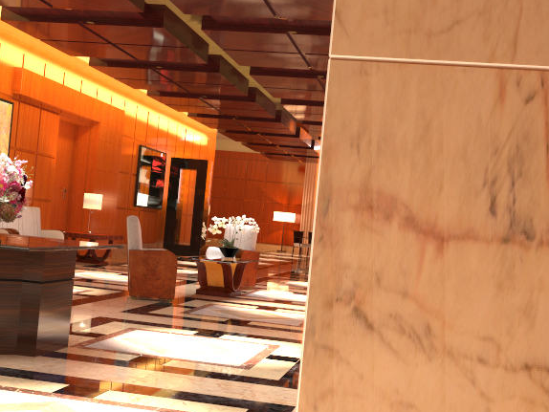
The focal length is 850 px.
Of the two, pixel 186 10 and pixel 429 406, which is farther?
pixel 186 10

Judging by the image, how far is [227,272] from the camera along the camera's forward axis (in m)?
11.1

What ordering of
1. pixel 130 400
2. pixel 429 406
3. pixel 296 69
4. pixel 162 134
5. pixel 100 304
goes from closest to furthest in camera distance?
pixel 429 406
pixel 130 400
pixel 100 304
pixel 296 69
pixel 162 134

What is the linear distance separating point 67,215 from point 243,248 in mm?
5460

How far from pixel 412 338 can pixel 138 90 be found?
19099 mm

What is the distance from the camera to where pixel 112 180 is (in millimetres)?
17885

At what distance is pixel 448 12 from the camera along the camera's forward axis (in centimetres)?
88

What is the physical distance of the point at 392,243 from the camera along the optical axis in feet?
2.88

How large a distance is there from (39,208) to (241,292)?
434 cm

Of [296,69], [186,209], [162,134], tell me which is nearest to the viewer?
[296,69]

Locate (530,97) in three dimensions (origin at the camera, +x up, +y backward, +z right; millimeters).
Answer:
(109, -859, 257)

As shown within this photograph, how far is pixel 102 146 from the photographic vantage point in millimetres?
17202

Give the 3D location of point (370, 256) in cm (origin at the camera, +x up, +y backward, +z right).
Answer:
(-5, -88, 10)

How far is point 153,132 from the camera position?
20728 millimetres

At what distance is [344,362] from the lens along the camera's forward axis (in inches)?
34.7

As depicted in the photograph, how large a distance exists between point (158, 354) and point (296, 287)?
8.22 metres

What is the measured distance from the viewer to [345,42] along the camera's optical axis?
2.93ft

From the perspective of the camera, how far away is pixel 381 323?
2.87 feet

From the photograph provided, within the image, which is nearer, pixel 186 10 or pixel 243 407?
pixel 243 407

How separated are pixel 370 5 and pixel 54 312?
5203mm

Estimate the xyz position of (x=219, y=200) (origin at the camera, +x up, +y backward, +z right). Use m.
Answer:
(0.22, -33.37, -2.17)

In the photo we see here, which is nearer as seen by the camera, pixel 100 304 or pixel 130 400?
pixel 130 400

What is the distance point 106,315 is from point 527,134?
7479 mm
